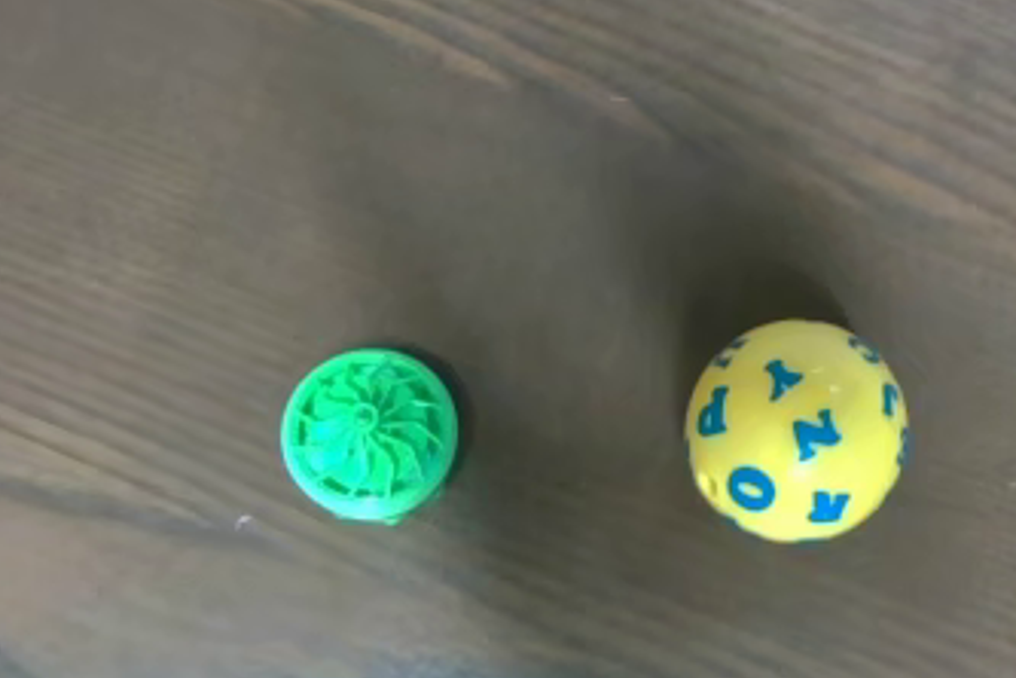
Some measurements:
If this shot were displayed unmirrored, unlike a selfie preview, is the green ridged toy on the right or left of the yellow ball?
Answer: left
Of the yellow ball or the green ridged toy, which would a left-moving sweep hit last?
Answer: the green ridged toy
